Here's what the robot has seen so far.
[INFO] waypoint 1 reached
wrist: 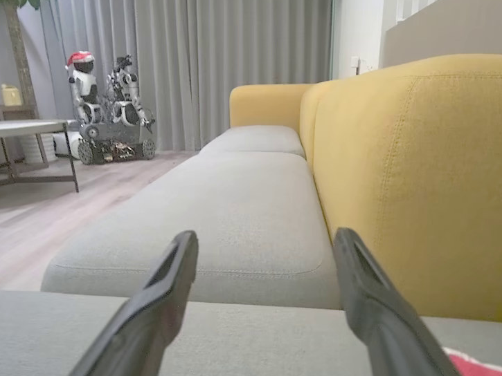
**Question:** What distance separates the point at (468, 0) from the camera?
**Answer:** about 86 centimeters

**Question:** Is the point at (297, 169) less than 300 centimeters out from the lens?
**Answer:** yep

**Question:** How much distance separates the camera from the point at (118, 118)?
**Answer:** about 342 centimeters

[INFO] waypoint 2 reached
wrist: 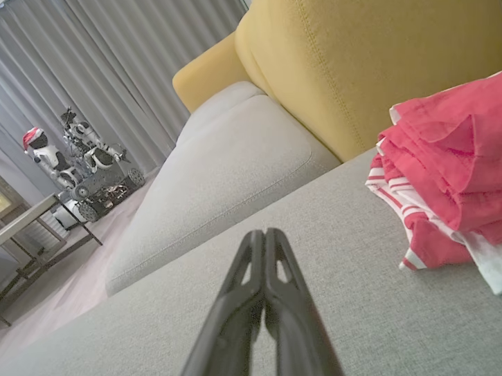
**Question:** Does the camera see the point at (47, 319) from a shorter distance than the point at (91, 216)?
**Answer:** yep

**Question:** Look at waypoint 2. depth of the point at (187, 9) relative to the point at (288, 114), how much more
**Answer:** about 244 centimeters

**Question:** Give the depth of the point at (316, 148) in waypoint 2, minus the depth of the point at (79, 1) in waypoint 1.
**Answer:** -292 centimeters

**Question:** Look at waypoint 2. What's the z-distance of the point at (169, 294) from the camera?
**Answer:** about 39 centimeters

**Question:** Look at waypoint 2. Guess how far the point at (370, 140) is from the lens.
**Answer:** about 58 centimeters

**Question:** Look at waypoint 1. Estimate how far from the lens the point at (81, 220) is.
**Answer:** about 181 centimeters

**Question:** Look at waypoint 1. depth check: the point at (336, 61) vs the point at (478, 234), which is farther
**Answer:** the point at (336, 61)

